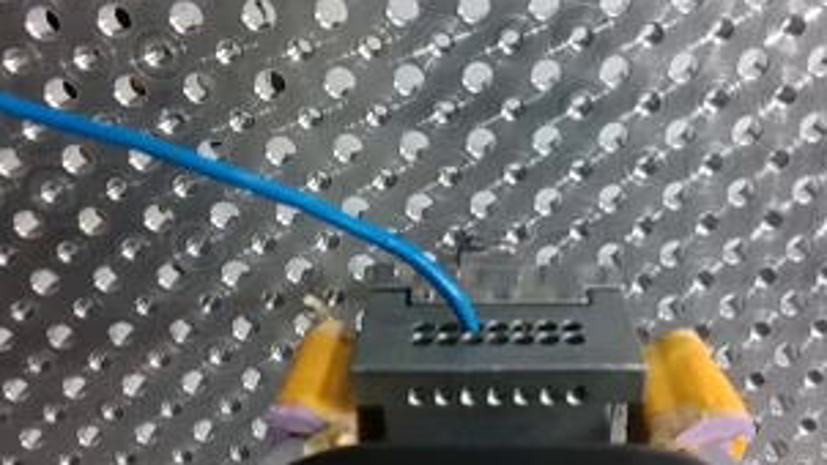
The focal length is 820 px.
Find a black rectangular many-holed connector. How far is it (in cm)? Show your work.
Position in the image: (524, 381)
Edges: (354, 363), (642, 363)
Apparent size = 642 - 354 = 288 px
True size ≈ 3.9 cm
Distance from the camera = focal length · true size / apparent size = 820 · 3.9 / 288 = 11.1 cm
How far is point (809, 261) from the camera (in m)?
0.267
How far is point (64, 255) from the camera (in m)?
0.261
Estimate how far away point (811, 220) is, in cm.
26.1
